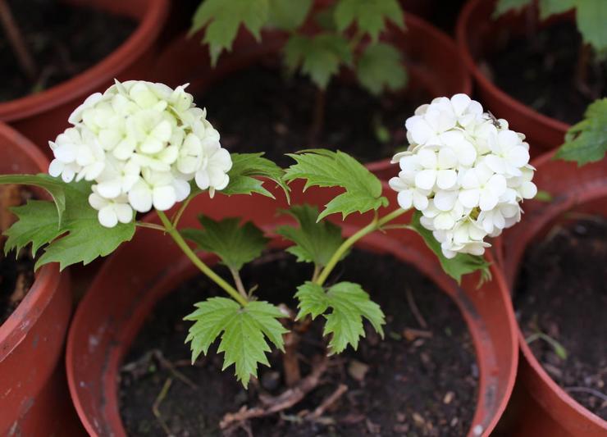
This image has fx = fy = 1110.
Q: Could you check if the small twig on soil at (277, 400) is closer to the camera than 84cm? Write 1 for yes and 0 for no.
A: 1
Q: how far is the green leaf at (338, 177) from the small twig on soil at (277, 400) in real life
(Unit: cm)
A: approx. 14.3cm
Q: Estimate the true distance between the young leaf at (70, 229) and the large terracotta pot at (171, 269). (Unit: cm)
A: approx. 13.6cm
